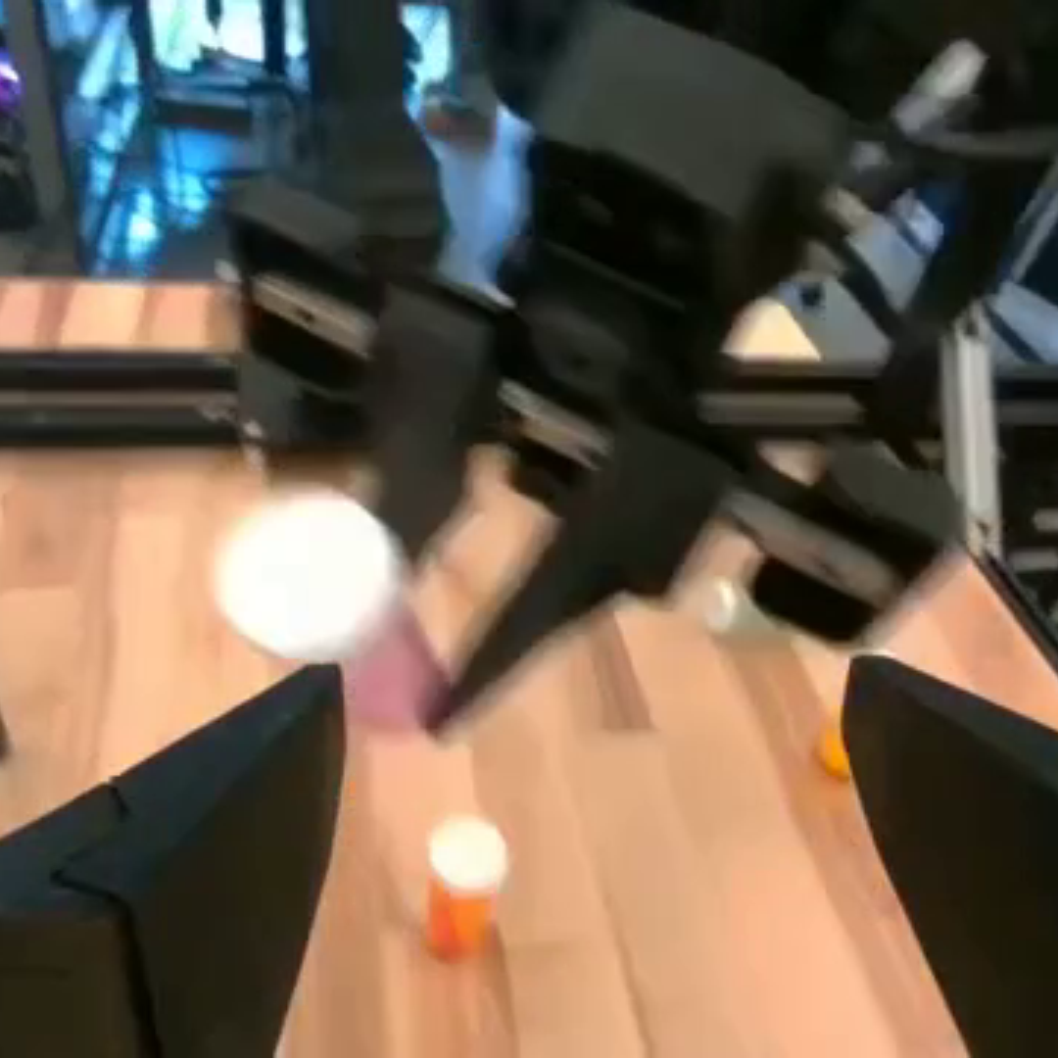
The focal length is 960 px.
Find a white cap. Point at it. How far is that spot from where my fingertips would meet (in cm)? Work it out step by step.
Where the fingertips would meet: pixel (594, 704), depth ≈ 11.0 cm
White cap: pixel (310, 562), depth ≈ 14.0 cm
Ahead = object depth - fingertip depth = 14.0 - 11.0 = 3.0 cm
Right of the fingertips ≈ -3.9 cm
Down from the fingertips ≈ -1.5 cm
Total distance = sqrt(ahead^2 + right^2 + down^2) = sqrt(3.0^2 + (-3.9)^2 + (-1.5)^2) = 5.1 cm
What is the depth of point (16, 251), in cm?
218.8
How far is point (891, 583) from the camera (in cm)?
21.7
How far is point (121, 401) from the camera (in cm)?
55.9
